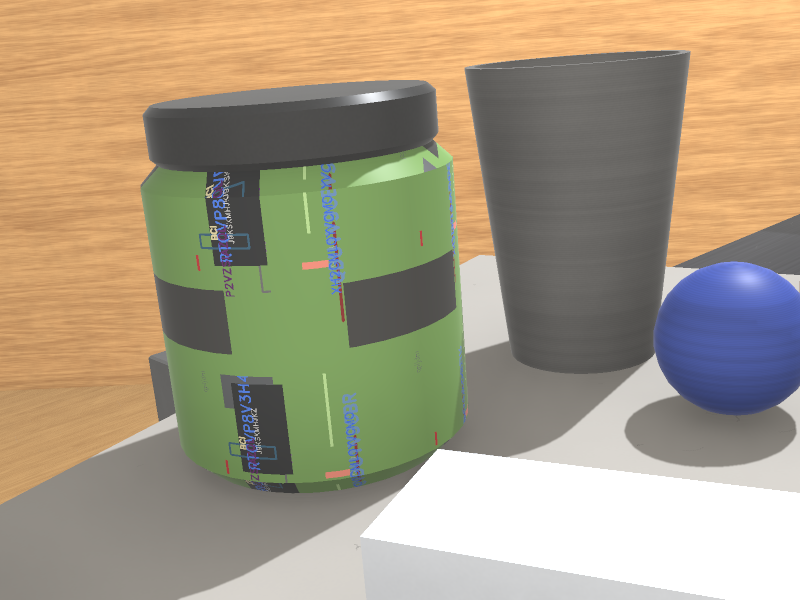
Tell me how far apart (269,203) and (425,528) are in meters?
0.087

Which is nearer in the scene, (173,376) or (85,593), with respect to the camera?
(85,593)

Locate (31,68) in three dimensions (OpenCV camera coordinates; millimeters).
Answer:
(-978, -614, 2458)

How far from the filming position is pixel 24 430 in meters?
2.428

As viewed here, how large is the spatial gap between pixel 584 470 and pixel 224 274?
0.313 ft

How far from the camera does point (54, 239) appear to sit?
2.589 m

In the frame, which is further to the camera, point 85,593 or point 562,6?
point 562,6

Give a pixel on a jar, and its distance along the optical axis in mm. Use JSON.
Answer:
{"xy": [307, 281], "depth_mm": 215}

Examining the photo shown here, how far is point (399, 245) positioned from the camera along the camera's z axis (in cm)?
22.2

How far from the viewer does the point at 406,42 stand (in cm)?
236.4

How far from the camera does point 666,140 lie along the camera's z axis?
0.281 meters

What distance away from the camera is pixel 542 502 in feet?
0.537

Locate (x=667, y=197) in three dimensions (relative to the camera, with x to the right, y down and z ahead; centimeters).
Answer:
(8.4, -3.2, 29.1)

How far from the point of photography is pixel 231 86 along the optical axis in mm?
2431

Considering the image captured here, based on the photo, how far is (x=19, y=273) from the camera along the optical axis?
2.626 m

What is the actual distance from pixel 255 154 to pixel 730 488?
122 mm

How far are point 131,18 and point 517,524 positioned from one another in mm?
2477

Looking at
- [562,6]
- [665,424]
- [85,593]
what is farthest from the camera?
[562,6]
